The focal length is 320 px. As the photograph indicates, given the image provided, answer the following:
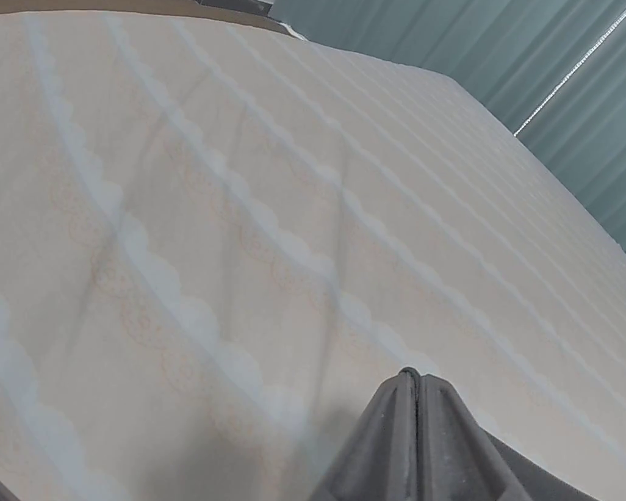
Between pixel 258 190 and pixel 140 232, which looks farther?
pixel 258 190

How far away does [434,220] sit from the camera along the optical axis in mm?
291

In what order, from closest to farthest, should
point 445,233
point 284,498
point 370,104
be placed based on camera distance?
point 284,498, point 445,233, point 370,104

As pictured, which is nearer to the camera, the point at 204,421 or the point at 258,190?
the point at 204,421

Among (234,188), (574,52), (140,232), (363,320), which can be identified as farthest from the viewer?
(574,52)

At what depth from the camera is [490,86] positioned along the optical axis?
112.1 cm

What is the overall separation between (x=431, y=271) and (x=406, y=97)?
0.418 metres

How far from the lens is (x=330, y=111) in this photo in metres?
0.340

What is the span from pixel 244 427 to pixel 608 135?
151.9 cm

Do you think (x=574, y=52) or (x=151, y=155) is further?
(x=574, y=52)

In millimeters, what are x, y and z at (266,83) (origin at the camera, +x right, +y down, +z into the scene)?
(-57, -172, 318)

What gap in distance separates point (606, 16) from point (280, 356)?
5.184 ft

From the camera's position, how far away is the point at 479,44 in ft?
3.561

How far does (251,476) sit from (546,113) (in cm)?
148.4

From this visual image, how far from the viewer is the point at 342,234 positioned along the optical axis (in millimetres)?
227

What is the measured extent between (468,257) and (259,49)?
1.153 feet

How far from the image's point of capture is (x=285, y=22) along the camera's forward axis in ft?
5.883

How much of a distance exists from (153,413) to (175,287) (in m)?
0.058

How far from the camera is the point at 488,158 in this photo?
53.7 cm

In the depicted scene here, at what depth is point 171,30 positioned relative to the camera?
299 mm

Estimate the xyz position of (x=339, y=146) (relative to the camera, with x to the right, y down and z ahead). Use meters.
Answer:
(0.022, -0.100, 0.300)

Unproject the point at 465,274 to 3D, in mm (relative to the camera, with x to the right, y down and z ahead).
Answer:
(132, 23, 259)

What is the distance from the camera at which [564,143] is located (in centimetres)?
100.2
